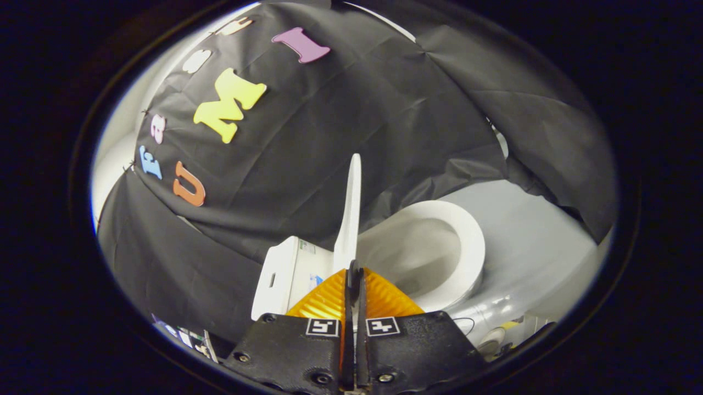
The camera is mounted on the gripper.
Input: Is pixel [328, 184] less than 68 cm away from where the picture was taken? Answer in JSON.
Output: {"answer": false}
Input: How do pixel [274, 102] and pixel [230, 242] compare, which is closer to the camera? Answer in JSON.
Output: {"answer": "pixel [274, 102]"}
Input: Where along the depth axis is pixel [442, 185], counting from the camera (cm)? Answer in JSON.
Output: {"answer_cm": 96}
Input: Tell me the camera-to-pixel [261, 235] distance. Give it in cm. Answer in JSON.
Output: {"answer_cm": 117}
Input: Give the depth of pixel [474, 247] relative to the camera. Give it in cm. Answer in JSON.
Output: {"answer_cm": 30}
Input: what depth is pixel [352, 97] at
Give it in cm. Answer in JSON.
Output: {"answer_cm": 72}
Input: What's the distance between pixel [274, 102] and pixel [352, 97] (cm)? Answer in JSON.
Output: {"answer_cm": 38}
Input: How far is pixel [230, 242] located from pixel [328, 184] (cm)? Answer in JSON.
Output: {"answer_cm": 98}
